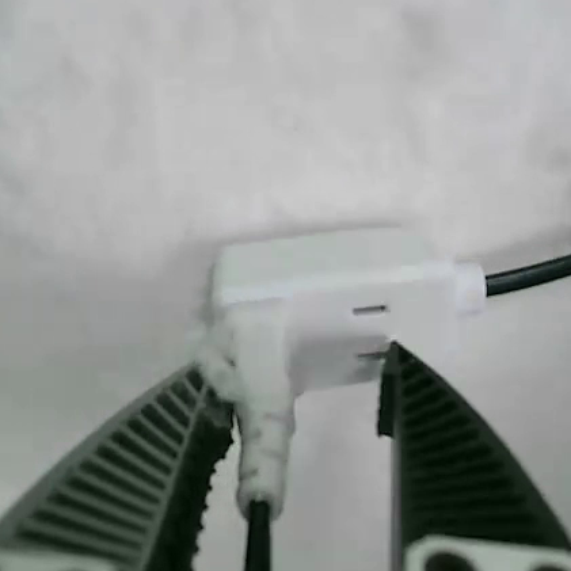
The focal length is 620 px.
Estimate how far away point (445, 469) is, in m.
0.091
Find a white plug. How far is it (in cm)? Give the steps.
Location: (312, 308)
Endpoints: (226, 248), (354, 382)
Size in the image = √((354 − 226)² + (382 − 248)²) = 185 px
Actual size ≈ 4.0 cm
Distance = focal length × actual size ÷ size in the image = 620 × 4.0 ÷ 185 = 13.4 cm
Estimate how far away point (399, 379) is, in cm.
11.3
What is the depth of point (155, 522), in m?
0.083
